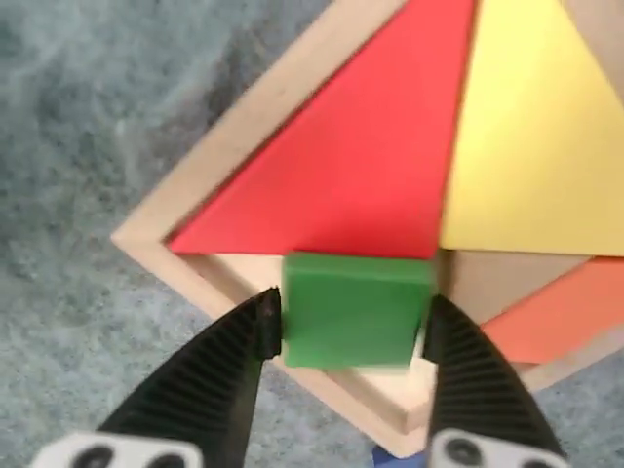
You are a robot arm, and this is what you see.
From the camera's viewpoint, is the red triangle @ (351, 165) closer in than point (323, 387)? yes
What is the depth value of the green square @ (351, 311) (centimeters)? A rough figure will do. 12 centimeters
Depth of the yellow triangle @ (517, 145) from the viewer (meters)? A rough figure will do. 0.10 meters
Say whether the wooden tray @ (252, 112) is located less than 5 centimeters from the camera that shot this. no
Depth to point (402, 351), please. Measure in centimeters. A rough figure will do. 12 centimeters
